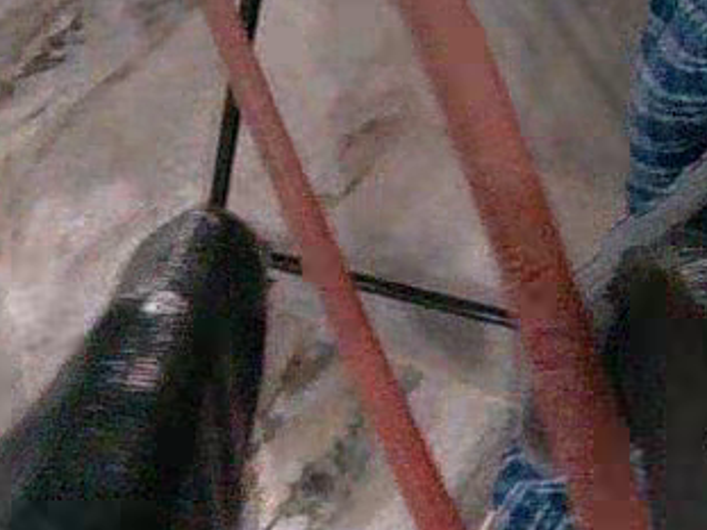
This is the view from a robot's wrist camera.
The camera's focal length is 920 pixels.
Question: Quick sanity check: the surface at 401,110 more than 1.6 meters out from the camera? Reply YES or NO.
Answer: NO

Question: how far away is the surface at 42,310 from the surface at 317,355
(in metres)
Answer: 0.241

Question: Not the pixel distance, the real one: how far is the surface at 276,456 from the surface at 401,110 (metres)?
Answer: 0.380

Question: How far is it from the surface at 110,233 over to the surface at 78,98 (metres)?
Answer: 0.155

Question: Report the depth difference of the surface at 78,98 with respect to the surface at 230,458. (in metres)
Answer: 0.826

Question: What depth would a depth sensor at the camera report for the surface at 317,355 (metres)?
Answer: 0.815

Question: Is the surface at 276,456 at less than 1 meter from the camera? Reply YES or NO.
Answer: YES

